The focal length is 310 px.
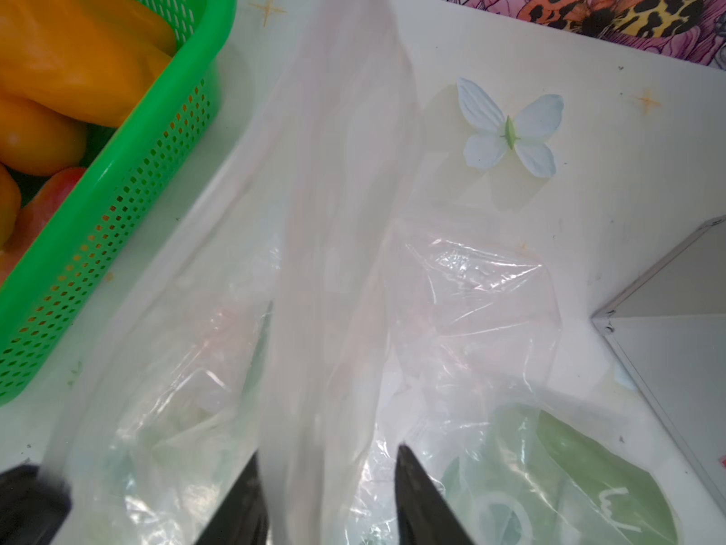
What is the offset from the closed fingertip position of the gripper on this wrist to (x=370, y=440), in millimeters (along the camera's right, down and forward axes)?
(14, 71, 149)

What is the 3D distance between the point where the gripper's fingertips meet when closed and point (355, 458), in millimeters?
166

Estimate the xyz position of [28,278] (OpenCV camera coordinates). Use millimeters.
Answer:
(-174, 2, 141)

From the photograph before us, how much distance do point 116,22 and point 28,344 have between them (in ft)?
0.65

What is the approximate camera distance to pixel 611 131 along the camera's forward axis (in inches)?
12.87

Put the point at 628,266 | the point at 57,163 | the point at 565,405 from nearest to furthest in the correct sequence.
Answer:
1. the point at 57,163
2. the point at 565,405
3. the point at 628,266

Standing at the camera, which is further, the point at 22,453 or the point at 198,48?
the point at 22,453

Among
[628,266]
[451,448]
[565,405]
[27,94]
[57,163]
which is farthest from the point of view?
[628,266]

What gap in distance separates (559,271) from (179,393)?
1.117 feet

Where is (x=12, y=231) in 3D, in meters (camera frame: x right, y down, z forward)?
(-0.215, -0.024, 0.165)

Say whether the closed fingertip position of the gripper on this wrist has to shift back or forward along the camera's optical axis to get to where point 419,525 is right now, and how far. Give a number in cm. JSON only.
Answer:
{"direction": "back", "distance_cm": 2.4}

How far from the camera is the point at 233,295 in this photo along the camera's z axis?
0.24m

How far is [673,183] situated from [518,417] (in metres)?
0.26

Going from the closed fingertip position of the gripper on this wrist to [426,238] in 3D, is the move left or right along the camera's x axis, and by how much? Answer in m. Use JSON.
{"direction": "right", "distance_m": 0.064}

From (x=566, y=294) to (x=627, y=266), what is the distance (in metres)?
0.07

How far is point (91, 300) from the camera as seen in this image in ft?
0.73

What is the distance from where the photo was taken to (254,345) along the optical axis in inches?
9.37

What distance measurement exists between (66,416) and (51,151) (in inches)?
7.09

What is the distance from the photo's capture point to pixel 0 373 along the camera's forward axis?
0.17 m

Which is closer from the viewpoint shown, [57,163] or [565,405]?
[57,163]

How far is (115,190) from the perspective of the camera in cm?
16.0

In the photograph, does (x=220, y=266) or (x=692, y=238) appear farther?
(x=692, y=238)

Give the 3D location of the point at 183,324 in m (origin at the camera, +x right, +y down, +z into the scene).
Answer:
(-0.147, 0.040, 0.232)

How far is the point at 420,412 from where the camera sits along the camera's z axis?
25.5 cm

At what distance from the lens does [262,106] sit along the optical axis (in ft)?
0.89

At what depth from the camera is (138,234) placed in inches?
9.29

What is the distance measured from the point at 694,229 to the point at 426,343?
28.2 cm
